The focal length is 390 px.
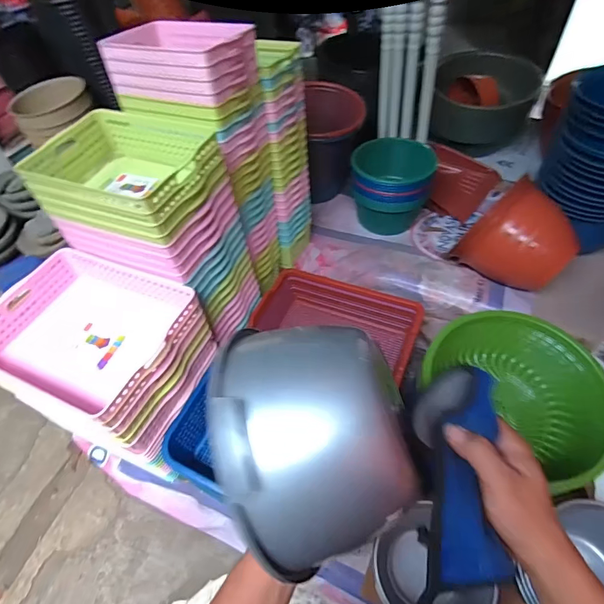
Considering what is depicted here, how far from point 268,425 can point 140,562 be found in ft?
3.86

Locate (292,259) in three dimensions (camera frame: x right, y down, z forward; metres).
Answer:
(-0.029, -0.132, 1.242)

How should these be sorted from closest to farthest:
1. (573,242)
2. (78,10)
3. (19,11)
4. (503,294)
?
(573,242) < (503,294) < (78,10) < (19,11)

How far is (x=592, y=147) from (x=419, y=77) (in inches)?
20.16

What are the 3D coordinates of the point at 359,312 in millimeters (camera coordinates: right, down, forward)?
(149, 28, 1032)

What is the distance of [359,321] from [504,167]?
36.17 inches

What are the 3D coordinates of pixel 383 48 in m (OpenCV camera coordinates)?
(0.236, -0.731, 1.149)

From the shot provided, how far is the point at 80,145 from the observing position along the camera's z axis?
743 mm

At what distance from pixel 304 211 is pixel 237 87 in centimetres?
43.0

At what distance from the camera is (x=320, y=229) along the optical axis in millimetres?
1342

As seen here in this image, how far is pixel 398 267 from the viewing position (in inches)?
46.41

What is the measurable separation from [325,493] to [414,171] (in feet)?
3.63

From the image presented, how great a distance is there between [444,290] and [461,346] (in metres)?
0.33

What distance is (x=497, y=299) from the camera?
1071 millimetres

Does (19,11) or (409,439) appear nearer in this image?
(409,439)

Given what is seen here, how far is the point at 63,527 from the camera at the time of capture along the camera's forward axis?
1198mm

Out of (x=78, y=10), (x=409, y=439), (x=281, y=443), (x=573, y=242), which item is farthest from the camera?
(x=78, y=10)

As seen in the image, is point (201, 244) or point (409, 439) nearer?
point (409, 439)

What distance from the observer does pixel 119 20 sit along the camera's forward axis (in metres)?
1.29

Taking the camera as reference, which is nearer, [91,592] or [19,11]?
[91,592]

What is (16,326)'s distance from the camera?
743mm

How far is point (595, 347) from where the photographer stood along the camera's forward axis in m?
0.99

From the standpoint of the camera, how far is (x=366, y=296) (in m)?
1.02
